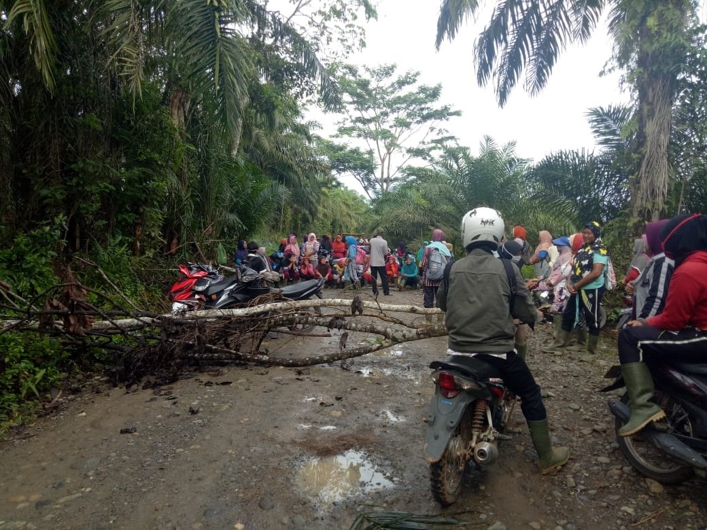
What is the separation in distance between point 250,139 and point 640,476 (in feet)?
49.6

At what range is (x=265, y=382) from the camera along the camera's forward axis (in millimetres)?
5184

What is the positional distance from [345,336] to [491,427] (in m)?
2.80

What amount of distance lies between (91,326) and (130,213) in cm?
384

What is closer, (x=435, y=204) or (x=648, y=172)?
(x=648, y=172)

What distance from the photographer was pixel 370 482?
315 cm

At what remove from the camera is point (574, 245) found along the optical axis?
6.80 metres

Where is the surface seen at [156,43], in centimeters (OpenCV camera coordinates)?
(-327, -366, 777)

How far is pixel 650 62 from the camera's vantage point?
27.1 ft

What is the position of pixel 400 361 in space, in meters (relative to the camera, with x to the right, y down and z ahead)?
(0.62, 1.26, 6.14)

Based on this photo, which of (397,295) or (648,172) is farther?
(397,295)

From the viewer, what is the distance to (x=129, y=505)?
2854 mm

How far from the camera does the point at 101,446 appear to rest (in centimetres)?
363

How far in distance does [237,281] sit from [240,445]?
11.0 ft

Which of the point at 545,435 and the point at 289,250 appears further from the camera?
the point at 289,250

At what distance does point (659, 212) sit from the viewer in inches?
330

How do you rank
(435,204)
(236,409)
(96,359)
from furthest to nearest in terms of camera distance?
(435,204)
(96,359)
(236,409)

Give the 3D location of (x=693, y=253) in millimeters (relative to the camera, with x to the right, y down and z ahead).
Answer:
(2085, -73, 2885)

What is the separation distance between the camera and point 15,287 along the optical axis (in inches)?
244

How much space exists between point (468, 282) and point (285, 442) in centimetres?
194

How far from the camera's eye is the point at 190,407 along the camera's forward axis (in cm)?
443

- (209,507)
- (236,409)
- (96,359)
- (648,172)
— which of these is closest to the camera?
(209,507)

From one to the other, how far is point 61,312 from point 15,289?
6.68ft
